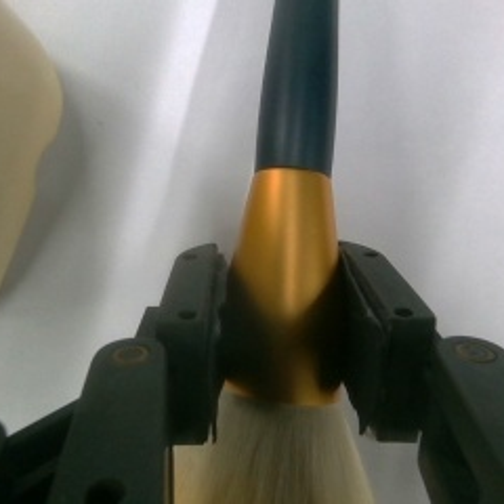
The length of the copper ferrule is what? 42 millimeters.
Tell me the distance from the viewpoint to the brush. 73 millimeters.
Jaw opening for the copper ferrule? 20 millimeters.
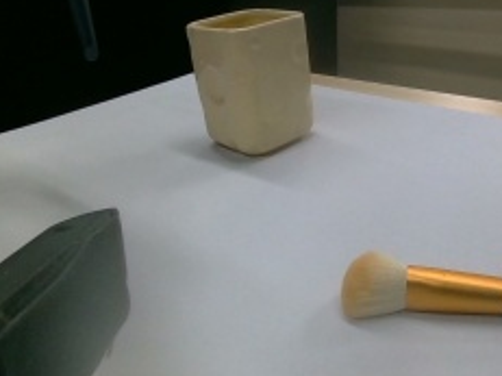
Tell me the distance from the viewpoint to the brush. 220 millimeters.
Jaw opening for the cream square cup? 95 millimeters.
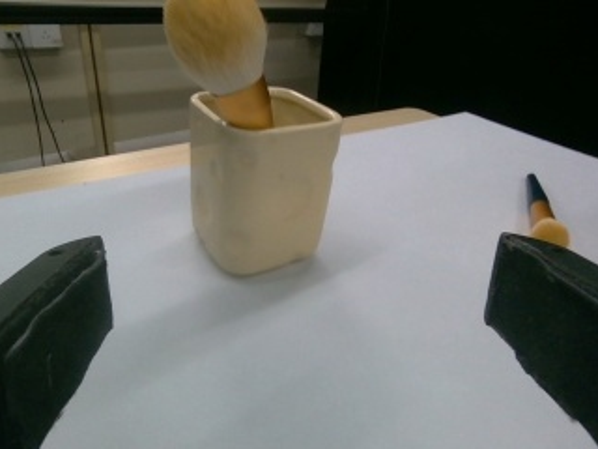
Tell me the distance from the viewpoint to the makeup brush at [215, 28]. 176 millimeters.
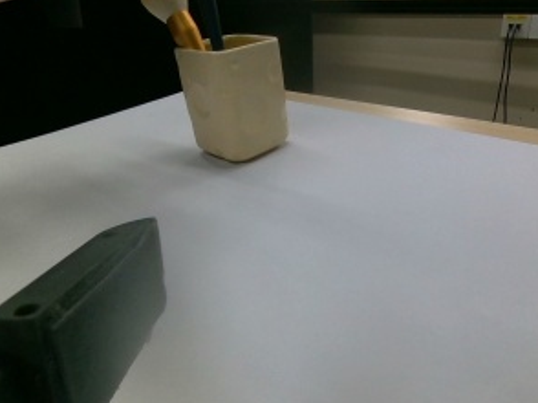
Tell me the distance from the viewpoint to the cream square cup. 350 millimeters.
